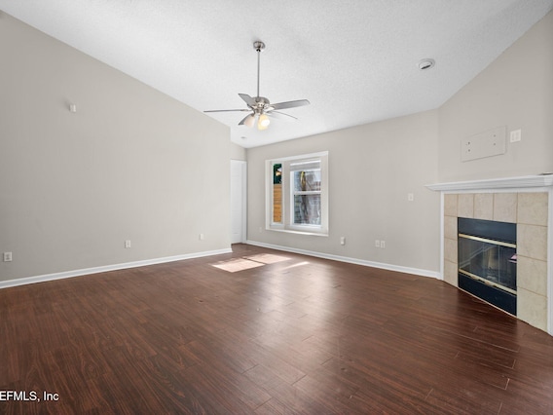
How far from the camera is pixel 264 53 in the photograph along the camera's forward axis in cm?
351

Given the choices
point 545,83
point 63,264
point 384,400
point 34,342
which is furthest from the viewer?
point 63,264

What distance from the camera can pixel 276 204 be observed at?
22.7ft

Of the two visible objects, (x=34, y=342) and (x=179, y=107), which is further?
(x=179, y=107)

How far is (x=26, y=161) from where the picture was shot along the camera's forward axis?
3.78 meters

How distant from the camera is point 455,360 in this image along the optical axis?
2.11 meters

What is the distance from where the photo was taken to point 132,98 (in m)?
4.80

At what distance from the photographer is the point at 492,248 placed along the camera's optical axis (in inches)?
131

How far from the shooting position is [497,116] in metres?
3.17

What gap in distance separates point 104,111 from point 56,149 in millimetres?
937

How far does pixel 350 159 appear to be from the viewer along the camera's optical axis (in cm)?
533

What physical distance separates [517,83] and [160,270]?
5.11 metres

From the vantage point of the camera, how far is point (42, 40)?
3.89 meters

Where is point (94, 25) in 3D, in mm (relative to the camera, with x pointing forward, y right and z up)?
(3689, -2414, 2407)

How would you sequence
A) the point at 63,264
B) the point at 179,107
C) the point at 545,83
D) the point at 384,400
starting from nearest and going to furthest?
the point at 384,400
the point at 545,83
the point at 63,264
the point at 179,107

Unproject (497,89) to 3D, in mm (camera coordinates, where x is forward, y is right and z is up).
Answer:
(3179, 2340, 1261)

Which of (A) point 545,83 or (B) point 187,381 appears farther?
(A) point 545,83

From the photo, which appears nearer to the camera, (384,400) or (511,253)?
(384,400)

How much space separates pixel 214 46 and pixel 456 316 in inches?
161

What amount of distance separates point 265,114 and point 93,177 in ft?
9.74

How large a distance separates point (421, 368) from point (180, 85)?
4.96 m

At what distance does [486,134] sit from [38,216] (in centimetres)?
580

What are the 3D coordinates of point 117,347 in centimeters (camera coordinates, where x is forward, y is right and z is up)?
(219, -125, -109)
